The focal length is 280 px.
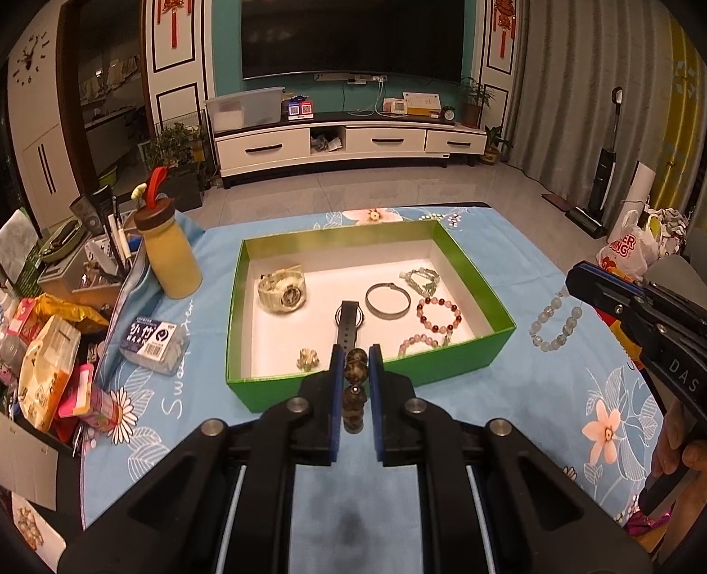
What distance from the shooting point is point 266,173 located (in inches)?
66.03

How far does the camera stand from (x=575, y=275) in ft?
0.404

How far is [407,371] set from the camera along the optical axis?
9.41 inches

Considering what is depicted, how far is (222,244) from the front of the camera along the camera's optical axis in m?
0.445

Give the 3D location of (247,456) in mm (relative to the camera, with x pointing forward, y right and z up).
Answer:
(66, -31, -50)

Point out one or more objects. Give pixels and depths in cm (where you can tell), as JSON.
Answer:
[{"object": "cream watch", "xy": [283, 289], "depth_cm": 31.9}, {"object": "pale glass bead bracelet", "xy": [555, 323]}, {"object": "black watch", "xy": [349, 318], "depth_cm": 30.3}, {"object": "green stone bracelet", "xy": [421, 279]}, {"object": "tissue pack", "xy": [152, 345], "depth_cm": 25.7}, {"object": "small charm", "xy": [308, 359], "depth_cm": 28.2}]

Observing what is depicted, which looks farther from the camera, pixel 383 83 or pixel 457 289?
pixel 383 83

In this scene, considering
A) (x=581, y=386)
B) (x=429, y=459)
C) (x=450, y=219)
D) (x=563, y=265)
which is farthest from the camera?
(x=563, y=265)

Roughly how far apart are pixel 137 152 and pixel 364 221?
3.649m

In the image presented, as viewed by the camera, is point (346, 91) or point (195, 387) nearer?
point (195, 387)

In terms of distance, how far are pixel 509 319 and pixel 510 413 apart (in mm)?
107

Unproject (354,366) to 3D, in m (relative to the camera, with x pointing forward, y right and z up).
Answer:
(0.124, 0.000, -0.037)

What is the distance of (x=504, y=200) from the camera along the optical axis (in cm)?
166.6

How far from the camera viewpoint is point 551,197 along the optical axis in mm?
1767

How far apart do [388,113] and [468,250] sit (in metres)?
1.785

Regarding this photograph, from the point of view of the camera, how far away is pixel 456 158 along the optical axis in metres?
2.105

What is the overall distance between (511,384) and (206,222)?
5.043 feet

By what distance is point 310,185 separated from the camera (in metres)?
1.647
